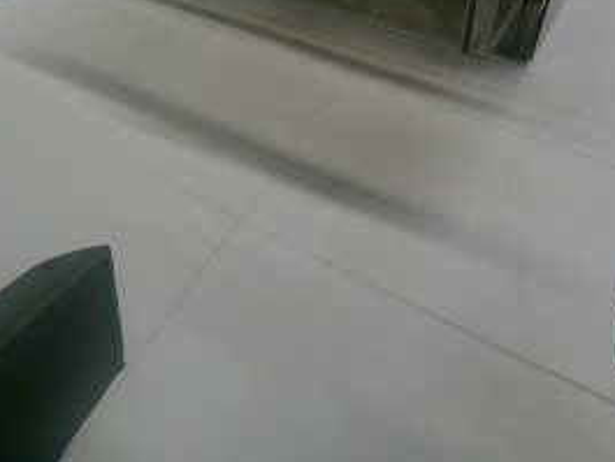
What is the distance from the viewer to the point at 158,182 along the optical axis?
0.748 ft

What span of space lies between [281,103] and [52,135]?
0.376 feet

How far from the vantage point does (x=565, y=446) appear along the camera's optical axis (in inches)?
6.11

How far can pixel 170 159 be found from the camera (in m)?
0.234

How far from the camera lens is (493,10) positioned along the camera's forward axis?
0.138 meters

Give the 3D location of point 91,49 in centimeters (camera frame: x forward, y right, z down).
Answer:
(27.9, -11.8, -10.0)

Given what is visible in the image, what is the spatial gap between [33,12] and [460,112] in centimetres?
25.6

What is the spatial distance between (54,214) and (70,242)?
0.061ft

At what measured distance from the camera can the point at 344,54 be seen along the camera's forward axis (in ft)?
0.828

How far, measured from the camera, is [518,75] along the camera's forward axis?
0.231m

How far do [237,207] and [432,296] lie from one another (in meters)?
0.088

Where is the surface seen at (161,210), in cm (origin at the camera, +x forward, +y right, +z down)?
(22.1, -6.3, -0.9)

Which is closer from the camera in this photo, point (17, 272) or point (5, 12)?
point (17, 272)

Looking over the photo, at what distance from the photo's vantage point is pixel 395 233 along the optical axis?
0.200 metres

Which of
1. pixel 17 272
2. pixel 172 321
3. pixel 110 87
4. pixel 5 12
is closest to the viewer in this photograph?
pixel 172 321

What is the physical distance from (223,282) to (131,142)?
0.091 meters

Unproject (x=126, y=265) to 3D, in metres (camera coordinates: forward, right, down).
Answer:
(0.209, -0.074, 0.014)

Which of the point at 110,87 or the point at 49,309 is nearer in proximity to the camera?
the point at 49,309

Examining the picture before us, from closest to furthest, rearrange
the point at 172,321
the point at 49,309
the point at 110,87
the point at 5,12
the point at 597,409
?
the point at 49,309 → the point at 597,409 → the point at 172,321 → the point at 110,87 → the point at 5,12

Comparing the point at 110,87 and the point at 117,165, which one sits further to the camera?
the point at 110,87

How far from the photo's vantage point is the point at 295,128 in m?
0.233

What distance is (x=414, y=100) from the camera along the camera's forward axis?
0.232 m
